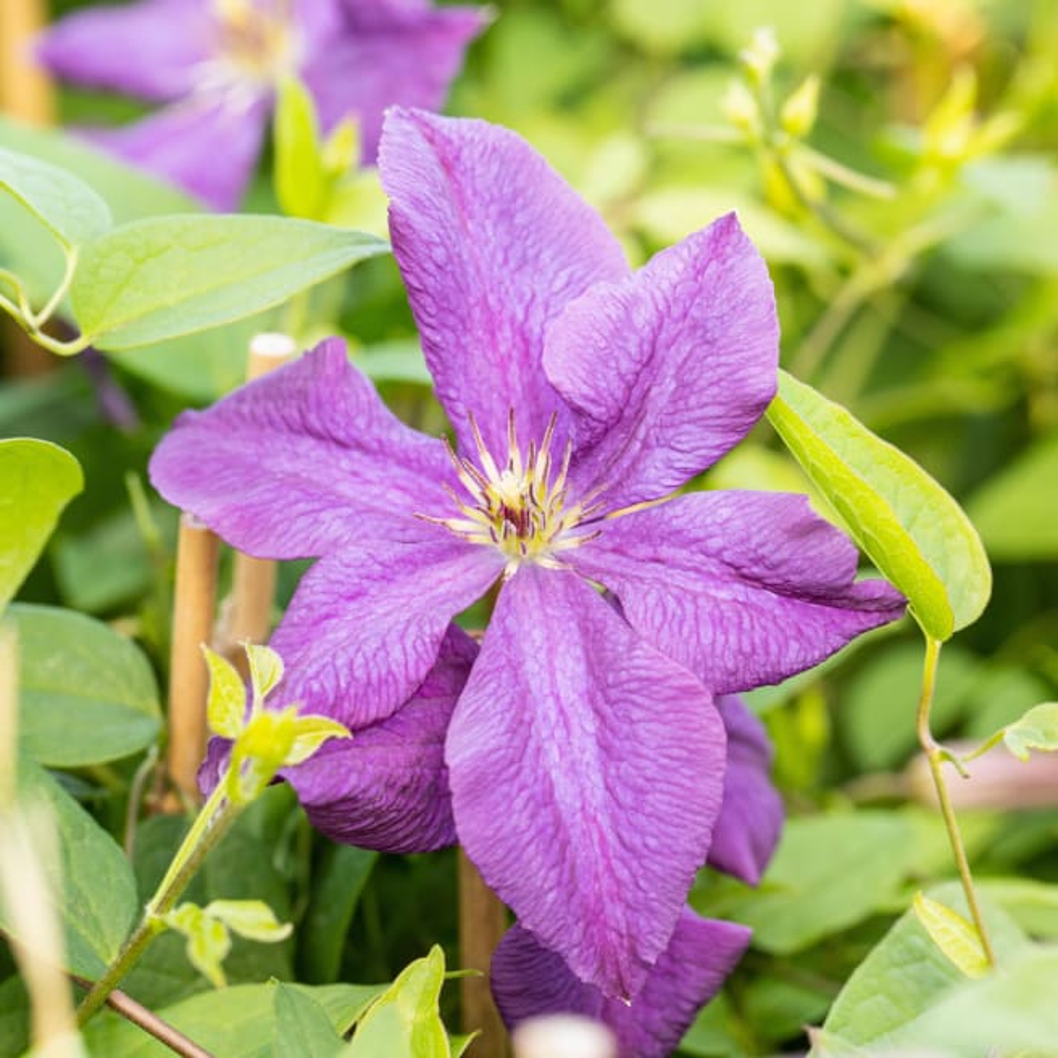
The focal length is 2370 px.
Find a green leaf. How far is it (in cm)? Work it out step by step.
Pixel: (202, 271)
Edges: (73, 297), (379, 239)
Apparent size = sqrt((379 - 73)^2 + (297 - 239)^2) = 311 px
True size ≈ 5.4 cm
Depth = focal length * true size / apparent size = 2370 * 5.4 / 311 = 41.2 cm
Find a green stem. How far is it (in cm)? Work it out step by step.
Pixel: (944, 791)
Edges: (928, 636), (992, 965)
Apparent size = sqrt((992 - 928)^2 + (965 - 636)^2) = 335 px
True size ≈ 5.7 cm
Depth = focal length * true size / apparent size = 2370 * 5.7 / 335 = 40.3 cm
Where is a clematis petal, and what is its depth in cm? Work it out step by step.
Pixel: (583, 776)
Edges: (544, 570), (628, 995)
Apparent size = sqrt((628 - 544)^2 + (995 - 570)^2) = 433 px
True size ≈ 7.0 cm
Depth = focal length * true size / apparent size = 2370 * 7.0 / 433 = 38.3 cm
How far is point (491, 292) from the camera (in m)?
0.41
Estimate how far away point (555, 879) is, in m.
0.38
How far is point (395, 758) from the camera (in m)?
0.39
